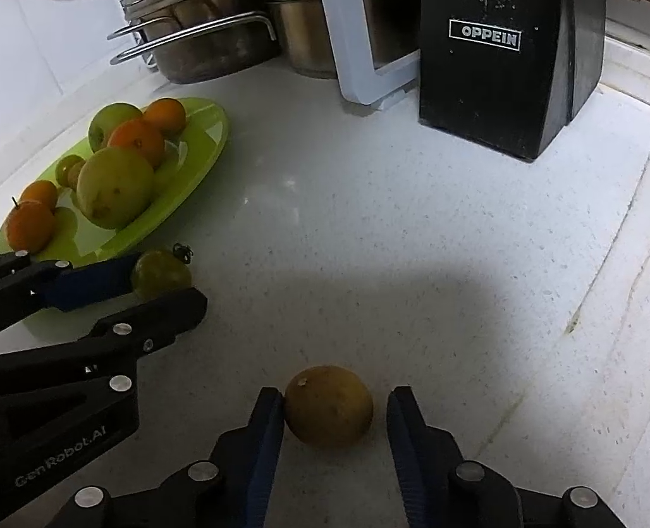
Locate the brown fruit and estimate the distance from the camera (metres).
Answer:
(328, 406), 0.105 metres

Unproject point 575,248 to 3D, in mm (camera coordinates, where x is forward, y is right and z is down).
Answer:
(151, 114, -9)

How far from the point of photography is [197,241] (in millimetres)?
201

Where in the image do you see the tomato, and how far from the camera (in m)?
(162, 272), 0.160 m

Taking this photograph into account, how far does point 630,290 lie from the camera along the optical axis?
131 mm

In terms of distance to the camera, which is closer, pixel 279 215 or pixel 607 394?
pixel 607 394

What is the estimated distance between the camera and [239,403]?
0.14 m

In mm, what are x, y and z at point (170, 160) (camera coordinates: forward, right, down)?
(253, -109, -74)

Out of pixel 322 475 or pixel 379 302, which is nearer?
pixel 322 475

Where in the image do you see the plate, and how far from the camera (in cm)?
(203, 155), 22.3 cm

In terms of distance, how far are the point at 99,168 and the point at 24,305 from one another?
0.09 meters

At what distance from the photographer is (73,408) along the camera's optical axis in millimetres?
82

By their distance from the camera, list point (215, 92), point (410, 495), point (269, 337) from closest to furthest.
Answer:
point (410, 495) → point (269, 337) → point (215, 92)

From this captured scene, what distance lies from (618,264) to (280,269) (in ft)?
0.51

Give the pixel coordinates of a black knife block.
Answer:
(507, 48)

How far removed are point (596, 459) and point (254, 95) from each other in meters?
0.34

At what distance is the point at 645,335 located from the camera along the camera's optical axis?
116 millimetres

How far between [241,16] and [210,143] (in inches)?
6.99

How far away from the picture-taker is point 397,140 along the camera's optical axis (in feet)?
0.74

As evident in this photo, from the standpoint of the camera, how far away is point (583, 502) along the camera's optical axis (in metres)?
0.06

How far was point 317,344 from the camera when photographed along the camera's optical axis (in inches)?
5.77
